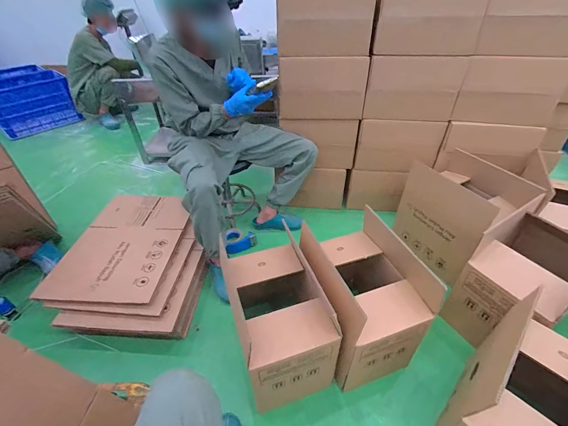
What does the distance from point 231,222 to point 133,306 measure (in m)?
0.58

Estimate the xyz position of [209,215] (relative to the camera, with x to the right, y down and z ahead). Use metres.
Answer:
(-0.268, 0.008, 1.045)

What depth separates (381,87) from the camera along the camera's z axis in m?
1.23

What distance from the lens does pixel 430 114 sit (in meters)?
1.25

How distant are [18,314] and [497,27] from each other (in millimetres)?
2134

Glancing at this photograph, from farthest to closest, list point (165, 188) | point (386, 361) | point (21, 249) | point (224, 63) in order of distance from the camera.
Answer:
point (165, 188)
point (21, 249)
point (224, 63)
point (386, 361)

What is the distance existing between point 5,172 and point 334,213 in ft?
5.39

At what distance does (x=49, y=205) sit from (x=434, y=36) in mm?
2154

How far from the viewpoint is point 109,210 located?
52.70 inches

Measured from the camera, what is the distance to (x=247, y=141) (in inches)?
49.56

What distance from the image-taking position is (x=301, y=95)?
4.229 feet

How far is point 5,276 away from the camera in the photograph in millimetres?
1245

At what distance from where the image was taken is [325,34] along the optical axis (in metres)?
1.15

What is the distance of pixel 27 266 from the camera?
4.242 feet

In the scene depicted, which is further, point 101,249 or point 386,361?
point 101,249

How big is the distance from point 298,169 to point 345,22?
60.2 cm

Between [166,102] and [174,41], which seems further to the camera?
[166,102]

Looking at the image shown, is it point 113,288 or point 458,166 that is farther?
point 458,166

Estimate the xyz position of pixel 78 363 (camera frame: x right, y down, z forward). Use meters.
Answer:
(-0.724, 0.532, 1.023)

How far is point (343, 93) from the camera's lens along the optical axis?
1274mm

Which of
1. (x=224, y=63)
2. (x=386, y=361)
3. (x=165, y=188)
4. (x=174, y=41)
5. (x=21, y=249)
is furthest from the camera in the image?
(x=165, y=188)

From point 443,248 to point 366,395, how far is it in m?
0.65

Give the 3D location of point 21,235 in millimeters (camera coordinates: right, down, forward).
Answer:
(-1094, 92, 1204)
